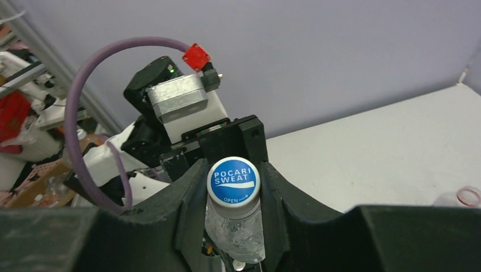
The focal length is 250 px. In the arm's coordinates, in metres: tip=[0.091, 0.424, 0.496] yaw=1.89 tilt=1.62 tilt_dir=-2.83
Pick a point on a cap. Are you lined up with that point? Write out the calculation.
Cap: pixel (232, 180)
Where the gripper would land if lowered vertically: below the picture
Offset right in the picture: about 0.002 m
Offset up in the picture: about -0.015 m (measured in the arm's xy plane; from this camera angle, the point appears above the landing spot)
Picture right, in the arm's axes = (cos(yaw), sin(yaw)) = (cos(1.89), sin(1.89)) = (-0.314, 0.949)
Picture up, in the arm's axes = (-sin(yaw), cos(yaw)) = (-0.949, -0.314)
Move = offset right * picture right + offset up * picture up = 0.002 * (-0.314, 0.949) + (-0.015) * (-0.949, -0.314) = (0.014, 0.007) m
Target = tip + move = (0.091, 0.424) + (0.014, 0.007) = (0.105, 0.431) m
Distance to move = sqrt(0.014^2 + 0.007^2) = 0.016 m
Lined up (within 0.02 m)? 0.016 < 0.02, so yes
